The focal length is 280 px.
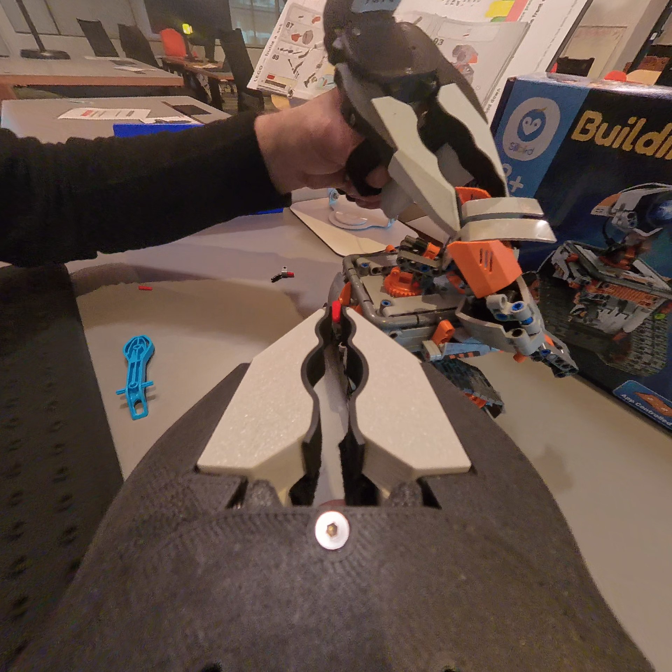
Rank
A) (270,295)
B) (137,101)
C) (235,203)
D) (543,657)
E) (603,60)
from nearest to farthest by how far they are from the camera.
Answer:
(543,657) < (235,203) < (270,295) < (137,101) < (603,60)

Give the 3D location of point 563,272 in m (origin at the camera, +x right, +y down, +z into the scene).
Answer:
(0.220, -0.062, 0.273)

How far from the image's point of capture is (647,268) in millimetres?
226

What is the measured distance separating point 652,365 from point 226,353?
1.312 ft

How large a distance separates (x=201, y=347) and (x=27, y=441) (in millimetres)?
142

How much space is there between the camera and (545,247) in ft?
0.905

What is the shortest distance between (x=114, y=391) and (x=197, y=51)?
6.618 m

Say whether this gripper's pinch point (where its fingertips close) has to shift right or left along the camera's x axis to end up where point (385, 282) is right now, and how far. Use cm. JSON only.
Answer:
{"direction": "right", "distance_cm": 3.7}

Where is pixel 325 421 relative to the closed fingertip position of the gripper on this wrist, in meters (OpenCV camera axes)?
(-0.010, 0.092, 0.100)

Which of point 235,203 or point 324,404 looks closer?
point 324,404

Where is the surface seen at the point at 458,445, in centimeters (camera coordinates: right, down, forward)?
(3.0, 2.7, 6.8)

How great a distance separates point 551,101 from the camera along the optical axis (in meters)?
0.228

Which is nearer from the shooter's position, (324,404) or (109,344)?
(324,404)

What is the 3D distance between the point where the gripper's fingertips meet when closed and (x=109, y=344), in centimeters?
28.1

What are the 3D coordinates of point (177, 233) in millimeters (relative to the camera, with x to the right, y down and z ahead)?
(-177, -115, 315)

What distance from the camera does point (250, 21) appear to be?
466.7 cm

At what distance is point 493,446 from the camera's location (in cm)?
6.9

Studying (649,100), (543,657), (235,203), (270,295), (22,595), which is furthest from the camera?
(270,295)

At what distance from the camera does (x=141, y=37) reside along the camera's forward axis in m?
3.174

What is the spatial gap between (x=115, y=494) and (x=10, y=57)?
9.128 feet

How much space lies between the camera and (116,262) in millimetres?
400

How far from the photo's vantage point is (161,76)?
145.5 cm

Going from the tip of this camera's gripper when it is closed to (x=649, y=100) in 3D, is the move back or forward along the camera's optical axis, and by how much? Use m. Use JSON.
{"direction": "forward", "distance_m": 0.038}

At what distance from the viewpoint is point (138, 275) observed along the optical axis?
15.06 inches

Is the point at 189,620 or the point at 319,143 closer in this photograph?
the point at 189,620

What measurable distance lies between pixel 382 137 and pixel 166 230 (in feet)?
0.823

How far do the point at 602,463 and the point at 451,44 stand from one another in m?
0.476
